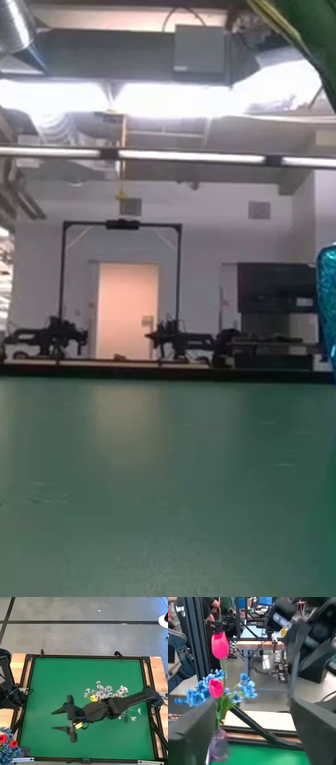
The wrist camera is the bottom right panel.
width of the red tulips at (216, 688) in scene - 3.2 cm.
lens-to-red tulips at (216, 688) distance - 32.3 cm.
